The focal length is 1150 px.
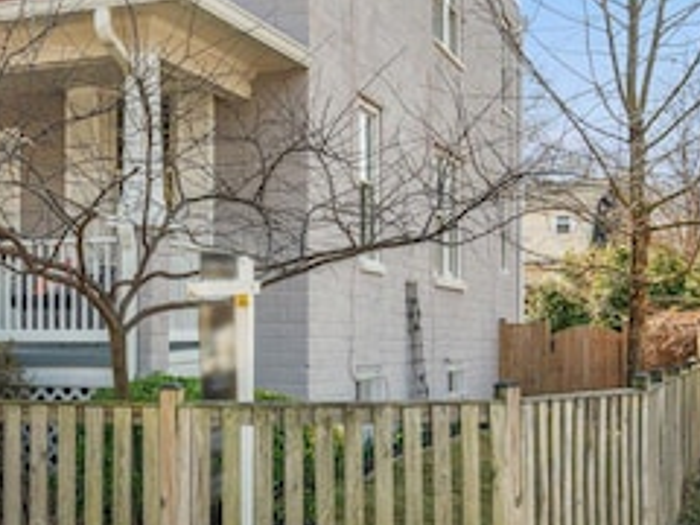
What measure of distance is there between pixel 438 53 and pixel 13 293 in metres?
9.30

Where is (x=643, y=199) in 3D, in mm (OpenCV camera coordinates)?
(2950, -648, 12412)

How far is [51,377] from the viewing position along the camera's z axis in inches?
402

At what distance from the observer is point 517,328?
23.1 meters

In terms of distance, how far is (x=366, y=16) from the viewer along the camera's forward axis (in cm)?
1379

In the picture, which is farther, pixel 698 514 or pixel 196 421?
pixel 698 514

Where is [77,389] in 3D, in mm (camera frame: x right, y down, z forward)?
(-2479, 1161, 10262)

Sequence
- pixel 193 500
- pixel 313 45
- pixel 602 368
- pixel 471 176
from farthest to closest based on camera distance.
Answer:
pixel 602 368
pixel 471 176
pixel 313 45
pixel 193 500

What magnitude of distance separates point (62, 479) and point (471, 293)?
50.0ft

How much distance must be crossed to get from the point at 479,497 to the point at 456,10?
554 inches

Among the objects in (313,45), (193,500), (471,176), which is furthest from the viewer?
(471,176)

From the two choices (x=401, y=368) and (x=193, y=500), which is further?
(x=401, y=368)

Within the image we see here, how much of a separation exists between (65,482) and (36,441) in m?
0.27

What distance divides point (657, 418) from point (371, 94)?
664 centimetres

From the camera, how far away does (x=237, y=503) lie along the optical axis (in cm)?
583

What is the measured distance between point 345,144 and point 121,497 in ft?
24.6

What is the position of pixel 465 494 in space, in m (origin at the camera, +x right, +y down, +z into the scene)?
(0.54, 1.13, 5.81)

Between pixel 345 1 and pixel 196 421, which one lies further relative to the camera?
pixel 345 1

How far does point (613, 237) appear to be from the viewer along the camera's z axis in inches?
553

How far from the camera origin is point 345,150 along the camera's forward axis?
1274 cm

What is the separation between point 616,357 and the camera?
23438mm

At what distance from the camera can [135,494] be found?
689cm

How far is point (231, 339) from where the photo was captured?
7.29 m
